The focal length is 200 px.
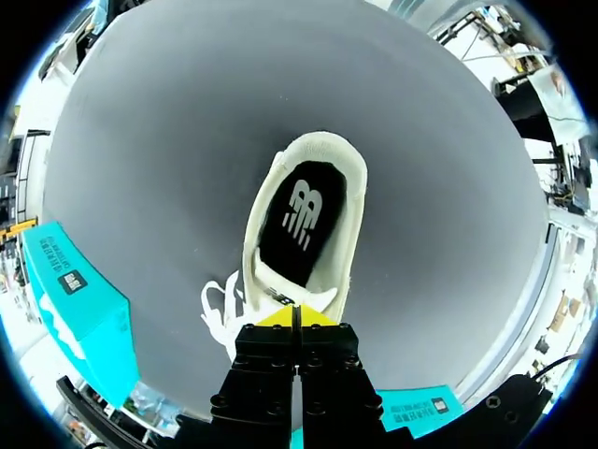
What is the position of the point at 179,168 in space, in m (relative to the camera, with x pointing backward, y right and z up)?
(-0.202, -0.143, 0.073)

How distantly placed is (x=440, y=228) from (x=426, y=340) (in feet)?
0.68

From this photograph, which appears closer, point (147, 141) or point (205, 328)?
point (147, 141)

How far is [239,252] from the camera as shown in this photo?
220 millimetres

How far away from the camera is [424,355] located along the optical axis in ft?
0.86

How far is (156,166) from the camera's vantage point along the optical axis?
0.20 meters

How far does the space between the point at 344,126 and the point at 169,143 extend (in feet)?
0.71

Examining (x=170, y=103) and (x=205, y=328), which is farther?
(x=205, y=328)

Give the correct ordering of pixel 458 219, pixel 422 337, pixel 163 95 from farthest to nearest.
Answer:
pixel 422 337
pixel 458 219
pixel 163 95

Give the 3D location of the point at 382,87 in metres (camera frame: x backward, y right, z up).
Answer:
(-0.188, 0.109, 0.182)

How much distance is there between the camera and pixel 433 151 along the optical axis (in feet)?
0.67

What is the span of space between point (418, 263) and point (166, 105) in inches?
15.91

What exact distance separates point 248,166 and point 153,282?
0.709ft

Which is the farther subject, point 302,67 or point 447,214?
point 447,214

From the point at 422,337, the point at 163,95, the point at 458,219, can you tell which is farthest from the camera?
the point at 422,337

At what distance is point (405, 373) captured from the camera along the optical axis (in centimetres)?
27.0

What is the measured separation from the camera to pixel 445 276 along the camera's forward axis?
0.23m

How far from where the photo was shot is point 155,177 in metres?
0.20

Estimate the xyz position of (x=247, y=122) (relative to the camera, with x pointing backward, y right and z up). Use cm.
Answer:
(-19.5, -5.7, 12.1)

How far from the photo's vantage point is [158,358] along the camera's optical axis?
255mm

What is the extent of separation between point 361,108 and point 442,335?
1.309 feet

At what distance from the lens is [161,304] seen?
0.23 m

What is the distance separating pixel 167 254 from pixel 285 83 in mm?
261
